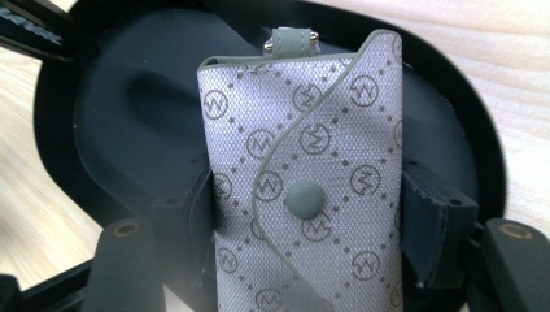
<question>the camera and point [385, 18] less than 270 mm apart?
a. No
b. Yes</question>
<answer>b</answer>
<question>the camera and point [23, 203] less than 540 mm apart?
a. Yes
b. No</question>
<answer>a</answer>
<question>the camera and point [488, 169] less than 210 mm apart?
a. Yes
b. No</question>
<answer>a</answer>
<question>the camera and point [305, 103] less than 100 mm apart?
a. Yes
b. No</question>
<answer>a</answer>
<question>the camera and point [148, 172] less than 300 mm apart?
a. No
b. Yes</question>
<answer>b</answer>
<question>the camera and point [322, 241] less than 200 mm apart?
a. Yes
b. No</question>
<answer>a</answer>
